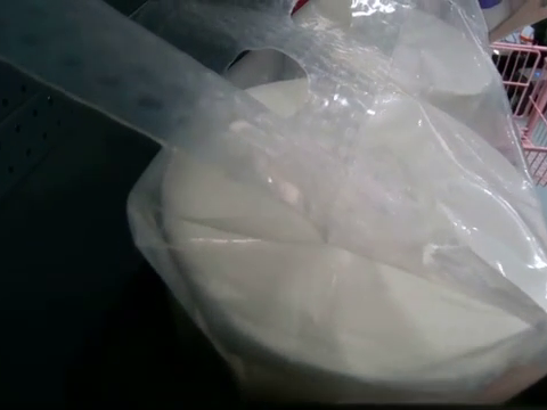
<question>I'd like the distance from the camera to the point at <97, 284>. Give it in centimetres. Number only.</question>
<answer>29.0</answer>
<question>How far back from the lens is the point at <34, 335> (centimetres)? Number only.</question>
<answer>26.3</answer>
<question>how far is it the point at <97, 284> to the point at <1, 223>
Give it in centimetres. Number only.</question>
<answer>10.4</answer>
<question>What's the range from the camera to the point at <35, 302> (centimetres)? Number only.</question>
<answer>27.9</answer>
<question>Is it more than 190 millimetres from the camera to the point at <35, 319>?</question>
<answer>Yes.</answer>
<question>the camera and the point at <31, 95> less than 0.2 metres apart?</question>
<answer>No.</answer>
